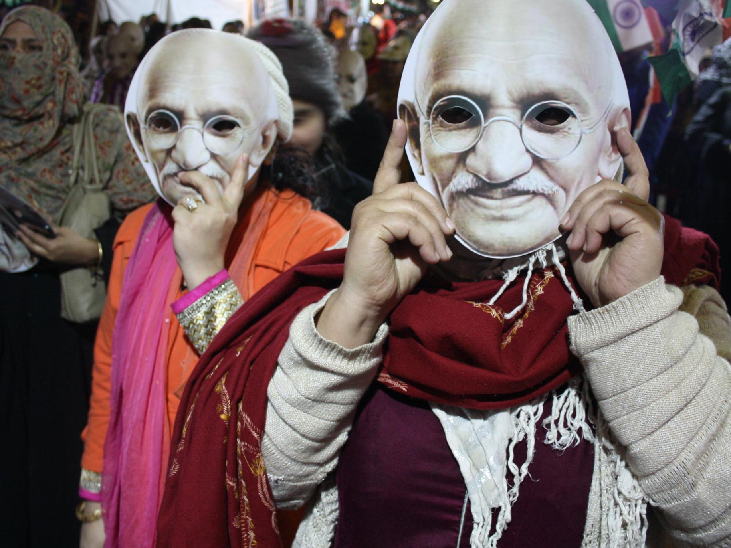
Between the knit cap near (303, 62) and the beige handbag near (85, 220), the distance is forty-eight centimetres.
